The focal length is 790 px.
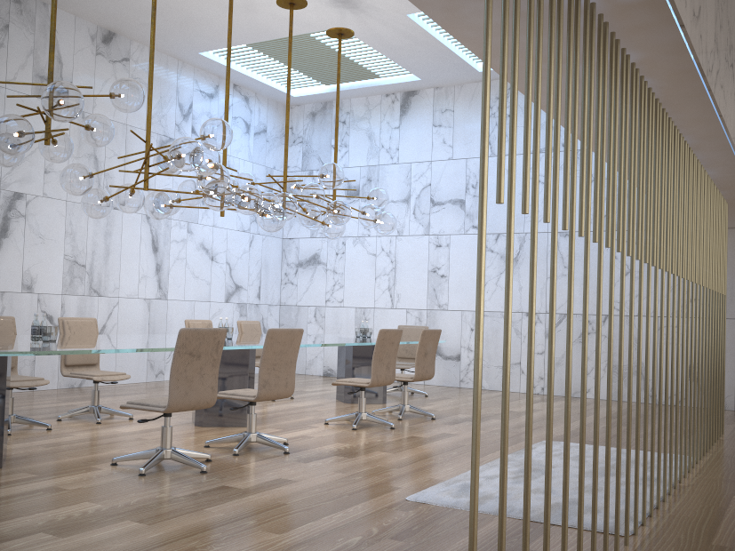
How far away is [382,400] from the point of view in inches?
395

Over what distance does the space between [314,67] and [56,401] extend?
6.73 metres

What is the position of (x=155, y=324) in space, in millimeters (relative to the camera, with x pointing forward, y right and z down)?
(11823, -3207, 748)

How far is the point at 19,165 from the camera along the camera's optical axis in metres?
9.72

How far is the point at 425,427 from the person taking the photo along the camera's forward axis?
8.02 metres

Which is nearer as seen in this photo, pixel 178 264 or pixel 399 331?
pixel 399 331

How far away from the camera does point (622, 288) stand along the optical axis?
153 inches

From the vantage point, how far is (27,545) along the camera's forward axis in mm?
3582

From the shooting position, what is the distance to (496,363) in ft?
41.3

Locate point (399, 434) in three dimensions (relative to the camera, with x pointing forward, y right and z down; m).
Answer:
(7.52, 0.30, 1.51)

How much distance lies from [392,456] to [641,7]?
3.97 metres

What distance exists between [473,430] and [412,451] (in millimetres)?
4489

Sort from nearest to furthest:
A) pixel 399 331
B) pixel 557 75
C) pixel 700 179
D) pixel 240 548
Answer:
pixel 557 75 → pixel 240 548 → pixel 700 179 → pixel 399 331

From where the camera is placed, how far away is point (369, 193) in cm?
992

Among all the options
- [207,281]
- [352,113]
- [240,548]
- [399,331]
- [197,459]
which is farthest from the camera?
[352,113]

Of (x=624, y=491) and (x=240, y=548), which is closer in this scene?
(x=240, y=548)

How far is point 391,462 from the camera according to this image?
6040 mm

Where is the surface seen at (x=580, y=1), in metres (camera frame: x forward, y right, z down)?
(3.11, 0.83, -1.06)

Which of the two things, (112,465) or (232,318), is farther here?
(232,318)

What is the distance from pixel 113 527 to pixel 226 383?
3.59 metres

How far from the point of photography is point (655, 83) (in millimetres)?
4582

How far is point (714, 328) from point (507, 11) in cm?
617

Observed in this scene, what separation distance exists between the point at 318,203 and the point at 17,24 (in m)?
4.51
